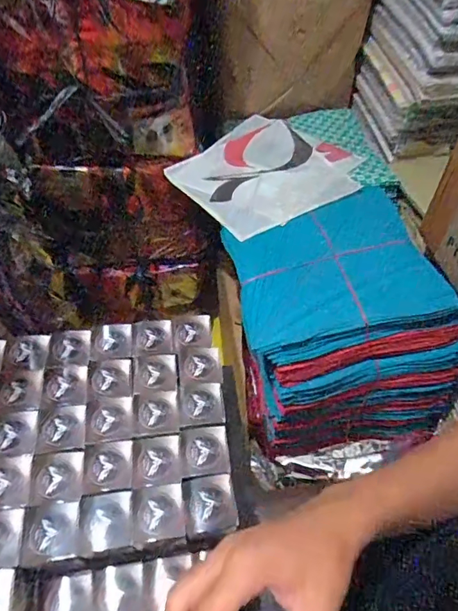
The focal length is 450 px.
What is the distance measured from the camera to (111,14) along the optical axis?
0.854 m

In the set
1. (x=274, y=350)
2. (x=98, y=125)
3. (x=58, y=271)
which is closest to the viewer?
(x=274, y=350)

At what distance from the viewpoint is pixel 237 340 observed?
1404 millimetres

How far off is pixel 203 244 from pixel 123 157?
35.4 centimetres

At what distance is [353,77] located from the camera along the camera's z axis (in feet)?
4.086

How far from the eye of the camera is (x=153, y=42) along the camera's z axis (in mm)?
913

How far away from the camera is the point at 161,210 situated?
124.5 cm

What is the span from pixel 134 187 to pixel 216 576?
3.393ft

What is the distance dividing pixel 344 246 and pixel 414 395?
349mm

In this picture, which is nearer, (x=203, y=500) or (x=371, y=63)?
(x=203, y=500)

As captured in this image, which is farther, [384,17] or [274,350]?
[384,17]

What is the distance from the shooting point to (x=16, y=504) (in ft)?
1.689

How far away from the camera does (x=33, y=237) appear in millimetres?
1347

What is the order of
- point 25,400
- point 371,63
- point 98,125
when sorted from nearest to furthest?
point 25,400
point 98,125
point 371,63

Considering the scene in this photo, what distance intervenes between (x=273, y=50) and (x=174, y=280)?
0.708m

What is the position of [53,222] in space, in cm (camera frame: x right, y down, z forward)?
(-50.8, -24.1, 130.5)

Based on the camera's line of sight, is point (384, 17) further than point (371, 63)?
No

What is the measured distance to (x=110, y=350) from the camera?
649mm

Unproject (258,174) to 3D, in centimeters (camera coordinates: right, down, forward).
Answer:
(6.8, -29.8, 102.7)

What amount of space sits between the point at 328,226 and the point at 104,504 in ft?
2.340

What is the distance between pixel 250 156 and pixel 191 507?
0.821 m

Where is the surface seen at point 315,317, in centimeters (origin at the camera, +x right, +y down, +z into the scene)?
(15.3, 2.1, 79.1)

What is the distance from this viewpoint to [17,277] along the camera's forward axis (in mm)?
1207
